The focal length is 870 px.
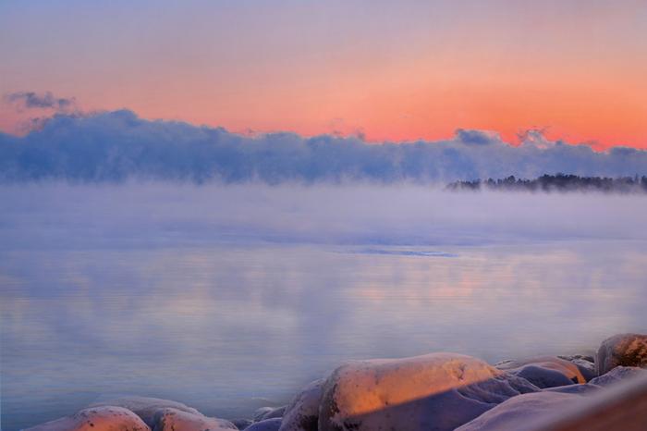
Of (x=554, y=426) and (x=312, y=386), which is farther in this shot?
(x=312, y=386)

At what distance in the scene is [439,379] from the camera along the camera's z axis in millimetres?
3098

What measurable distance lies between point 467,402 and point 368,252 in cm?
1425

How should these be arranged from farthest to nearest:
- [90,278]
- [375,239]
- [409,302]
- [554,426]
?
[375,239], [90,278], [409,302], [554,426]

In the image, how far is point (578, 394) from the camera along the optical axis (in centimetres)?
294

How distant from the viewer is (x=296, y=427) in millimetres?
3381

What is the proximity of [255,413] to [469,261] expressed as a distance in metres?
10.8

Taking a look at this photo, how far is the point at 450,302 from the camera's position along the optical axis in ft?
39.5

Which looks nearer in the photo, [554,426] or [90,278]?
[554,426]

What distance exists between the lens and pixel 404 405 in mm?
3018

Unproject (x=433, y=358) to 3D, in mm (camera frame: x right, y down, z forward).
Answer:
(405, 524, 3203)

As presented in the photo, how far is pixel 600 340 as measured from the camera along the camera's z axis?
35.4 ft

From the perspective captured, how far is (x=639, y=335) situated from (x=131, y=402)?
2.81 m

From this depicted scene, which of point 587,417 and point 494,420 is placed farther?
point 494,420

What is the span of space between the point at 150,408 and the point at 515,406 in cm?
286

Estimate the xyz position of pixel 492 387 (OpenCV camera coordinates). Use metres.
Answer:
(0.62, 0.63, 3.21)

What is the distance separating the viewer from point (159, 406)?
484 centimetres

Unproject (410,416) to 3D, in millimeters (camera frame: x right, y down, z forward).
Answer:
(301, 693, 3014)

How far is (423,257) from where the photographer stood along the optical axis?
1672 cm

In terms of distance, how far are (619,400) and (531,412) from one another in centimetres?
210

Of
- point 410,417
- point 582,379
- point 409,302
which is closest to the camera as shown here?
point 410,417

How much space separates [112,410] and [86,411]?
11 centimetres

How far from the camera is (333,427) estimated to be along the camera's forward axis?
308 centimetres
